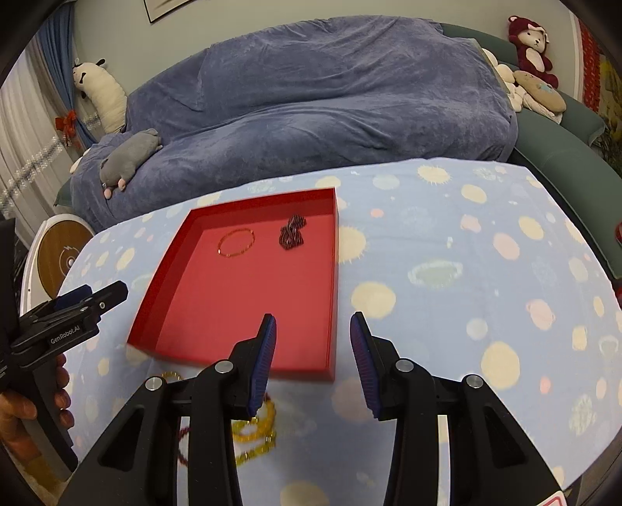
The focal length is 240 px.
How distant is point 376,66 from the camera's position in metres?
0.858

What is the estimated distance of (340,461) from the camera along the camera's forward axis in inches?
6.15

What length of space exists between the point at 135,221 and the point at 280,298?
51.2cm

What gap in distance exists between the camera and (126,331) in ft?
0.941

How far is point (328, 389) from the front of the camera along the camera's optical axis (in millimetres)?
203

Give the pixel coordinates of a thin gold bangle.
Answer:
(236, 242)

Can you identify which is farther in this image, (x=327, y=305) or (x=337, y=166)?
(x=337, y=166)

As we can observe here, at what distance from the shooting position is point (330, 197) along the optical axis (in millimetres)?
332

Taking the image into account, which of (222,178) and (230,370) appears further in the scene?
(222,178)

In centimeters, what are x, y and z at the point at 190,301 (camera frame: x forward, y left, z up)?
(30.2, 16.9, -5.3)

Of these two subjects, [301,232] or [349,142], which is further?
[349,142]

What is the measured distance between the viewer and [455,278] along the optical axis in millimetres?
247

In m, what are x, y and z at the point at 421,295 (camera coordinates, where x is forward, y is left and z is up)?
(0.245, -0.121, -0.036)

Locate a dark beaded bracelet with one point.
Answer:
(292, 232)

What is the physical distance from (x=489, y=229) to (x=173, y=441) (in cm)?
39.5

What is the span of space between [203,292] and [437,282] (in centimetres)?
29.8

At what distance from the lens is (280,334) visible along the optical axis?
0.249m

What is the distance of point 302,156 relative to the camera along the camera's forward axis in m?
0.805

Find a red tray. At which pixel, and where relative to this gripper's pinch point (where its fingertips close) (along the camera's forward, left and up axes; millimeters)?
[171, 269], offset (184, 209, 27)

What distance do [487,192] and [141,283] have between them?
2.067 feet
